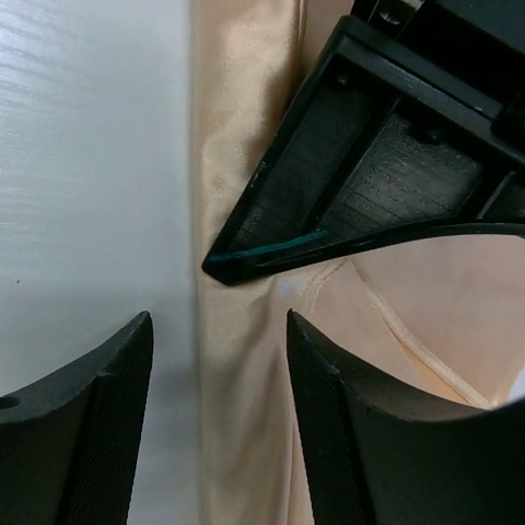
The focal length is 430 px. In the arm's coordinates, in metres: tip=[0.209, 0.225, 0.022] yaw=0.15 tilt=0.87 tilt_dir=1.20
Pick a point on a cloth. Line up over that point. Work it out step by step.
Cloth: pixel (451, 314)
Where the gripper would land: (197, 314)
Error right in the image: about 0.159 m
Error up in the image: about -0.022 m
Image right, in the arm's axes = (cos(yaw), sin(yaw)) = (cos(0.15), sin(0.15)) = (0.989, 0.149)
Image up, in the arm's axes = (-sin(yaw), cos(yaw)) = (-0.149, 0.989)
Move = error right * image right + error up * image up = 0.159 * (0.989, 0.149) + (-0.022) * (-0.149, 0.989) = (0.161, 0.002) m
Target = tip + move = (0.209, 0.225) + (0.161, 0.002) = (0.370, 0.227) m
Length of the move = sqrt(0.161^2 + 0.002^2) = 0.161 m
Lined up to begin with (within 0.02 m)? 0.161 >= 0.02, so no
